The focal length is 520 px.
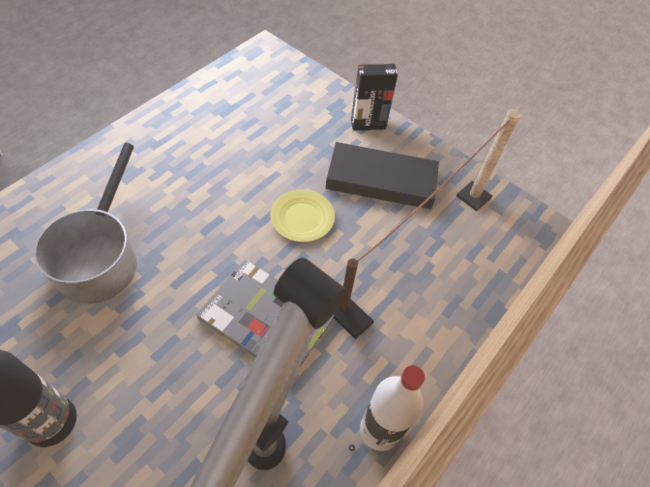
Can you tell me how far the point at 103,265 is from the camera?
3.599 feet

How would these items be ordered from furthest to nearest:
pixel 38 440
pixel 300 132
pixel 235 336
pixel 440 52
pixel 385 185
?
pixel 440 52, pixel 300 132, pixel 385 185, pixel 235 336, pixel 38 440

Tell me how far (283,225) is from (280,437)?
18.31 inches

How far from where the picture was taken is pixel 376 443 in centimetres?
89.2

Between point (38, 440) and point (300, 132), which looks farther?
point (300, 132)

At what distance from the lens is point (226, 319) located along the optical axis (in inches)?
40.53

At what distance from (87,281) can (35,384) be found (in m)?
0.242

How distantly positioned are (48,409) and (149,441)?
7.07 inches

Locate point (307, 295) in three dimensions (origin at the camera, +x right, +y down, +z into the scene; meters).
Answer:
(-0.019, 0.055, 0.549)

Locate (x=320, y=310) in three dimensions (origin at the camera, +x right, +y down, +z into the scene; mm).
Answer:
(-5, 70, 542)

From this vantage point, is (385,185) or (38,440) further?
(385,185)

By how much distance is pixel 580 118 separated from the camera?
2.391 metres

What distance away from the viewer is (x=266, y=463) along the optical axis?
2.877 ft

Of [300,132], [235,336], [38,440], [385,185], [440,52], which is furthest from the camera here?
[440,52]

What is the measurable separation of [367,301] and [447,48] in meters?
1.951

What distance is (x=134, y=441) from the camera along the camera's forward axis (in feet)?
3.008

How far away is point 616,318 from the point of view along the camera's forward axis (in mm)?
1836

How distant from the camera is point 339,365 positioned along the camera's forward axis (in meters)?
1.013

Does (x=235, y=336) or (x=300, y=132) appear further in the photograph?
(x=300, y=132)

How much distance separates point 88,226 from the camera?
1.102m

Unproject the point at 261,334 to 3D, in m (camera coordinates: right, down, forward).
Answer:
(-0.124, 0.179, 1.016)

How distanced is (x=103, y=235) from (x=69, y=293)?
166 mm

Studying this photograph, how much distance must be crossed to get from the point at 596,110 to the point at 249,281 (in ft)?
6.855
